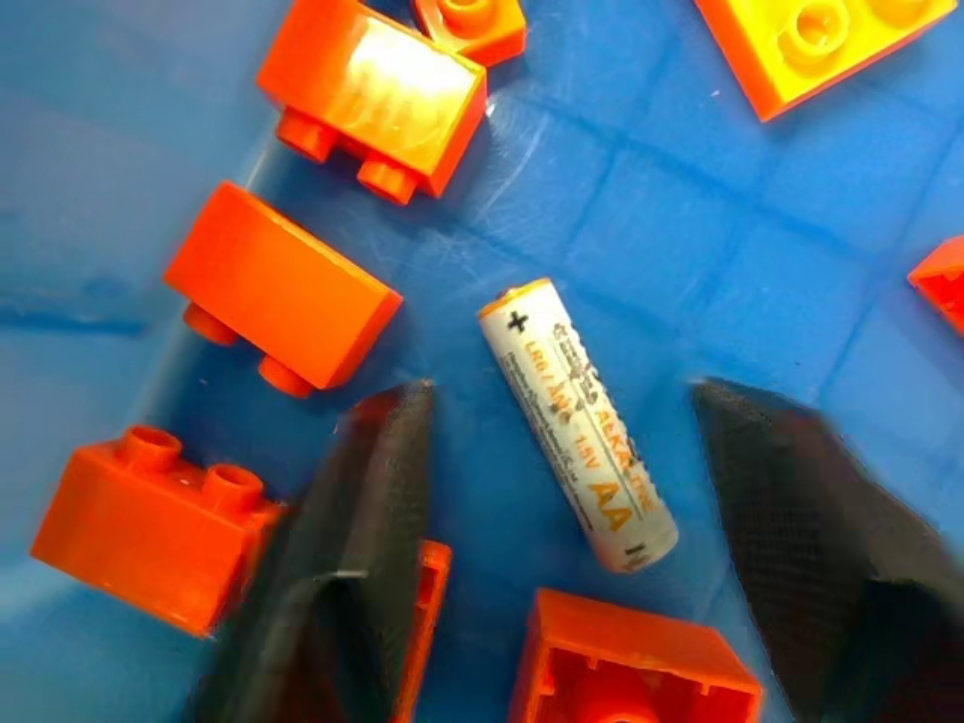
**I'd like to know the width of the battery located at (577, 425). Answer in centimeters.**
1.4 centimetres, roughly.

**Give me the range from the camera to the battery located at (577, 425). Answer in centimeters.**
10.1 centimetres, roughly.

**What's the real length of the battery located at (577, 425), longest dimension? Answer in centimeters.**
I'd guess 5.3 centimetres.

